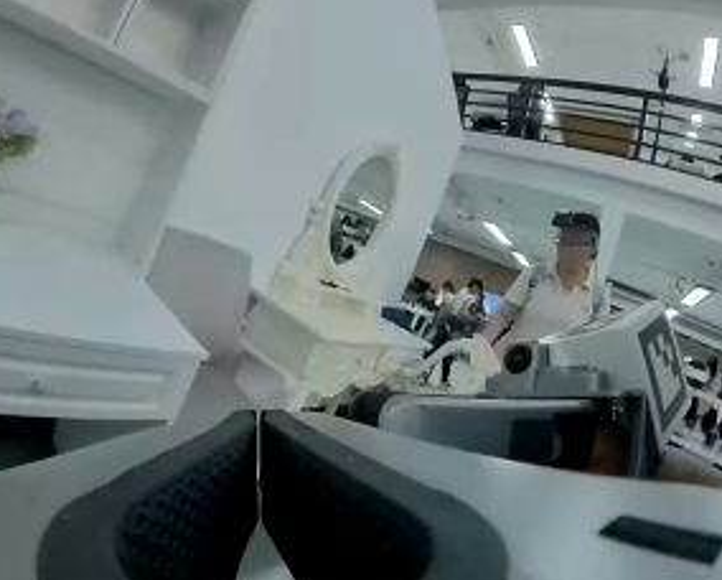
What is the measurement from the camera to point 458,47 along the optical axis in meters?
5.534

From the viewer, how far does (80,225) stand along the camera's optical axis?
923mm

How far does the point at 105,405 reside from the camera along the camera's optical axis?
597 mm

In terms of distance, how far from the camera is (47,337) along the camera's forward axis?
0.461 meters

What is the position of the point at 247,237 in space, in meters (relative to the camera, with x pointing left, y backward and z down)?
(0.448, -1.481, -0.205)

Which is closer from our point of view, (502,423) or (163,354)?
(502,423)

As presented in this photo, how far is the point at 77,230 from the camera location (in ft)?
3.024

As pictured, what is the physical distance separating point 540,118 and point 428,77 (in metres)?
3.533

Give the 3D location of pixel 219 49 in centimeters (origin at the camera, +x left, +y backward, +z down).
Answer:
(36.2, -87.4, -66.2)

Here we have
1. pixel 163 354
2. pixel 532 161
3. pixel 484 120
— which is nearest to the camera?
pixel 163 354

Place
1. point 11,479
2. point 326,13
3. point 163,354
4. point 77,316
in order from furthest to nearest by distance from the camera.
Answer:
point 326,13 > point 163,354 > point 77,316 > point 11,479

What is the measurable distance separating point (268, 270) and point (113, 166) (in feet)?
2.721

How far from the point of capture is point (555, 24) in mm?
4669

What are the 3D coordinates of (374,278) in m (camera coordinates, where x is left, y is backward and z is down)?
(-0.085, -2.330, -0.067)

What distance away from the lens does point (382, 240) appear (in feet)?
7.288

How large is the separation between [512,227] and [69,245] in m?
6.781

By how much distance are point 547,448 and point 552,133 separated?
5595mm

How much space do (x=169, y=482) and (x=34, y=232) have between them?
113.3cm

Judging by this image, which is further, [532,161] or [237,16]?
[532,161]

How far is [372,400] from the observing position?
160 mm

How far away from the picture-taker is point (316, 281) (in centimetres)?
183.6

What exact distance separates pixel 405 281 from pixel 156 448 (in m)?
2.679
